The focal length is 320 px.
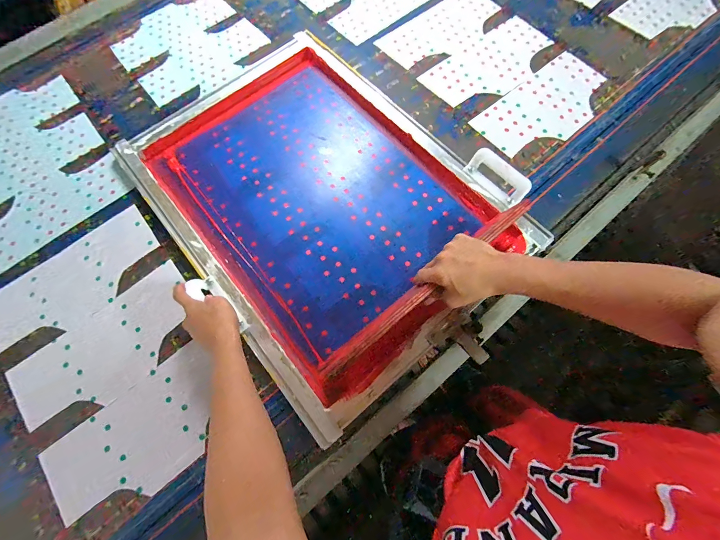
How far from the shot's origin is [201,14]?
0.883m

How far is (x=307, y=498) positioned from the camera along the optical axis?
0.511 metres

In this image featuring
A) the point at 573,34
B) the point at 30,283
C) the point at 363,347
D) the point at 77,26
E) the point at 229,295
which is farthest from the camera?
the point at 77,26

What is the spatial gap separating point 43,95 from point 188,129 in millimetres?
466

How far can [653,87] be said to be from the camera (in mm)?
738

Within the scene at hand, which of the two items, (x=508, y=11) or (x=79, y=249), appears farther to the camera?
(x=508, y=11)

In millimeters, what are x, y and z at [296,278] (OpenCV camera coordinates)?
(-121, 17, 603)

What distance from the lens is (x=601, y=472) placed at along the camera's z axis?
0.259 m

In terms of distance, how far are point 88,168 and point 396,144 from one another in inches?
27.25

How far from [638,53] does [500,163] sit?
51.7cm

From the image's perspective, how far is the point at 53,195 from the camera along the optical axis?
702 mm

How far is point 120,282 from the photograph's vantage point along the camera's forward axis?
0.626 meters

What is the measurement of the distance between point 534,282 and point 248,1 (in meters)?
1.068

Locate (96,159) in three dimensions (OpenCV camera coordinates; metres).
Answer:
(-0.605, -0.254, 0.731)

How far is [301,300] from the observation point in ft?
1.930

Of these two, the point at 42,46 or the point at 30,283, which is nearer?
the point at 30,283

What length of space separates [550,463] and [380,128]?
644mm

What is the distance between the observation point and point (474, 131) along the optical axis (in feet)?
2.275

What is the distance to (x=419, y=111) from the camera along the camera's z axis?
0.722 meters

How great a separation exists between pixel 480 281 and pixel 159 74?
93.6cm

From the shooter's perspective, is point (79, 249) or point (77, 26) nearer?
point (79, 249)

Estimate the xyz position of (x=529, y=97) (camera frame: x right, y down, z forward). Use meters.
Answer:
(0.385, -0.390, 0.719)

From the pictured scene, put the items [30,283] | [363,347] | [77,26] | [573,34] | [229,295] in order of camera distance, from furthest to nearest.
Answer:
[77,26]
[573,34]
[30,283]
[229,295]
[363,347]
